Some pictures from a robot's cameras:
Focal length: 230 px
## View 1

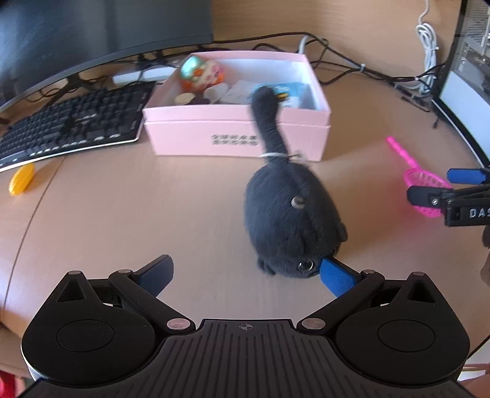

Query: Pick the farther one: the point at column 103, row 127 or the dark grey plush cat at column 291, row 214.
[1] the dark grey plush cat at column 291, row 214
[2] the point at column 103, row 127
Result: 2
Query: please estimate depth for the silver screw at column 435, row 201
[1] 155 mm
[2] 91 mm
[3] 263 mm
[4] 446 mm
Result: 1
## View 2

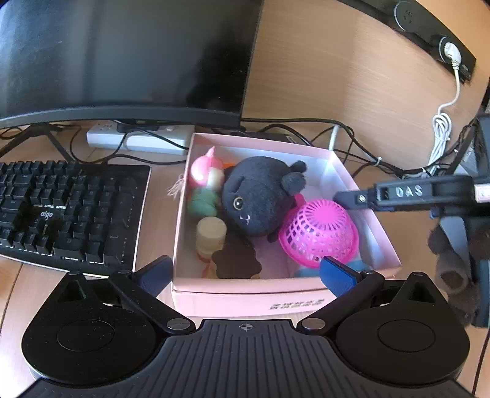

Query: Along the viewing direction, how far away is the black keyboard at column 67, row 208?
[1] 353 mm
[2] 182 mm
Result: 2
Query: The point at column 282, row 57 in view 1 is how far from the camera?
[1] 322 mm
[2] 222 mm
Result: 1
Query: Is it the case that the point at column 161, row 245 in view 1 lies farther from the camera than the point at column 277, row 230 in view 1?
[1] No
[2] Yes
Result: 2
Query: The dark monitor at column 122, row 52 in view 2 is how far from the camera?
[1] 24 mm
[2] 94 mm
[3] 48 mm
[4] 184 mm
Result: 4
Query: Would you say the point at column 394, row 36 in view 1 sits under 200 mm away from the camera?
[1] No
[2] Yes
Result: 1
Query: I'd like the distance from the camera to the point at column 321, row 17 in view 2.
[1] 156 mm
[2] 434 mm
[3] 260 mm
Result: 3
